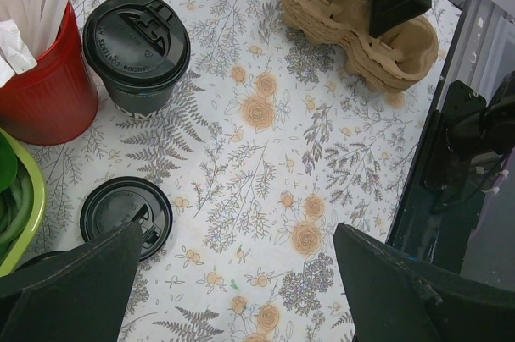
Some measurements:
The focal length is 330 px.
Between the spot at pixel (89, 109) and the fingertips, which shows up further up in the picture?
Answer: In the picture, the spot at pixel (89, 109) appears further up.
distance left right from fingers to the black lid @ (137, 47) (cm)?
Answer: Something like 8.6 cm to the left.
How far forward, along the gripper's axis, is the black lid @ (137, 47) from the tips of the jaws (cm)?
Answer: About 18.8 cm, forward only.
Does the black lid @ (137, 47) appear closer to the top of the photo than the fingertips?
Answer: Yes.
